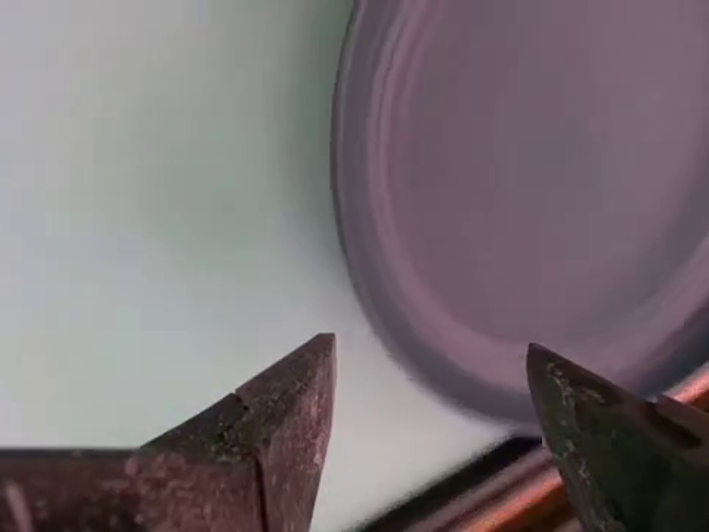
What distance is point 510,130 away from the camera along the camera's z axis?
0.158 meters

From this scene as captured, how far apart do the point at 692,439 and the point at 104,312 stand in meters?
0.145

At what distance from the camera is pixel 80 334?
143 millimetres

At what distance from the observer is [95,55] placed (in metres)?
0.123

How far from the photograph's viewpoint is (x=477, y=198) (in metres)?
0.162

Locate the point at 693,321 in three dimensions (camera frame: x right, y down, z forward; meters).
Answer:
(0.155, 0.025, 0.208)

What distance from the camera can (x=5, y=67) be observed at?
0.388ft

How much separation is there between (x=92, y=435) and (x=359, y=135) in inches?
4.93

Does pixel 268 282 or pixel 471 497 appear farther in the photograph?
pixel 471 497

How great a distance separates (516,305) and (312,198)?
0.089 metres

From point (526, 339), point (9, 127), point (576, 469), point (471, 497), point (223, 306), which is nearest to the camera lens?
point (576, 469)

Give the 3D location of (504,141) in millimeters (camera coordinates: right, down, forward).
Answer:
(51, -42, 159)

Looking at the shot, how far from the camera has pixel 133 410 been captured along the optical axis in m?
0.156

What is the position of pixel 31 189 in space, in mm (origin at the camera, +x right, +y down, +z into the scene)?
(-84, -20, 128)

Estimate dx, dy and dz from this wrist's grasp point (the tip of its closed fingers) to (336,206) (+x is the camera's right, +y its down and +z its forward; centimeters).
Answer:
(-2.2, -3.7, 3.9)

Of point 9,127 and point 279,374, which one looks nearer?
point 279,374

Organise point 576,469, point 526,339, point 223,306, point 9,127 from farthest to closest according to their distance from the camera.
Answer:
1. point 526,339
2. point 223,306
3. point 9,127
4. point 576,469

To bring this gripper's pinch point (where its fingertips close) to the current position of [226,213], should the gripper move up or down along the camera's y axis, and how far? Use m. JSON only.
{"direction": "up", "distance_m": 0.035}

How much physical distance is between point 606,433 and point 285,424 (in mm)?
49

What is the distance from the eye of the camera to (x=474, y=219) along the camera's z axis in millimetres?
164

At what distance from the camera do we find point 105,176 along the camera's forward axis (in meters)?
0.132

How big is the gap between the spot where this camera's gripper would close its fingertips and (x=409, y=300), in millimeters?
57

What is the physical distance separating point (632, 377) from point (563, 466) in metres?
0.151

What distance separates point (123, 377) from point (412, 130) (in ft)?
0.387

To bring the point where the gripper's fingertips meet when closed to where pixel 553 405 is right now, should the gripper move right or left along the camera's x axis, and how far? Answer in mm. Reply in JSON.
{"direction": "right", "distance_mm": 22}

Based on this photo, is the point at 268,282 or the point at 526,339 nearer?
the point at 268,282

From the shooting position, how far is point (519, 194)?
16.7 centimetres
